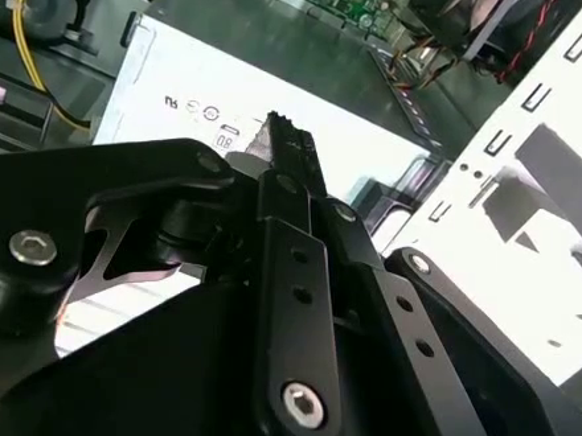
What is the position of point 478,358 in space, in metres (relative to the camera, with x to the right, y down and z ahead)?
(0.035, 0.026, 0.103)

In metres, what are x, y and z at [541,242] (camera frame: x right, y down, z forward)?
(0.212, 0.020, 0.467)

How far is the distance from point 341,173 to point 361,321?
0.14 m

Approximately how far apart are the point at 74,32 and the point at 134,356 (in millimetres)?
326

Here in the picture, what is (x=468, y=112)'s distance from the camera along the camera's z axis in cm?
25.5

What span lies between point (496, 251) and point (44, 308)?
45.8cm

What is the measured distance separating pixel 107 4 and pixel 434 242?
253 mm

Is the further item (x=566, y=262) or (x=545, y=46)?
(x=566, y=262)

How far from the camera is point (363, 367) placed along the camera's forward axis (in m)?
0.09

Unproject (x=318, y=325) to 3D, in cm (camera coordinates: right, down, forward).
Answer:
(0.4, 1.6, 8.0)

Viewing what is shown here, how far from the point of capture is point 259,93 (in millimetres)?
212

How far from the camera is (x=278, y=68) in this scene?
0.721ft

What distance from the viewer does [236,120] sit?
0.718 ft

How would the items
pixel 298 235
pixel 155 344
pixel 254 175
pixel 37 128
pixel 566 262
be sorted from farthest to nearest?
pixel 566 262 > pixel 37 128 > pixel 254 175 > pixel 298 235 > pixel 155 344

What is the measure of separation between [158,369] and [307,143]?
99mm

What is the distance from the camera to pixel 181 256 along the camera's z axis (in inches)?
4.65

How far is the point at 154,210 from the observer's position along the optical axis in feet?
0.35

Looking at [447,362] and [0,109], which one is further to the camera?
[0,109]

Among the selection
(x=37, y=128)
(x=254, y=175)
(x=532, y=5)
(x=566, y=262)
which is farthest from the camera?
(x=566, y=262)

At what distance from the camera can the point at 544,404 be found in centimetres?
9.1

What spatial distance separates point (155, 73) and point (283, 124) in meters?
0.07

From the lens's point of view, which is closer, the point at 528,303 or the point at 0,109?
the point at 0,109

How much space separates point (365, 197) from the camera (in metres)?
0.24
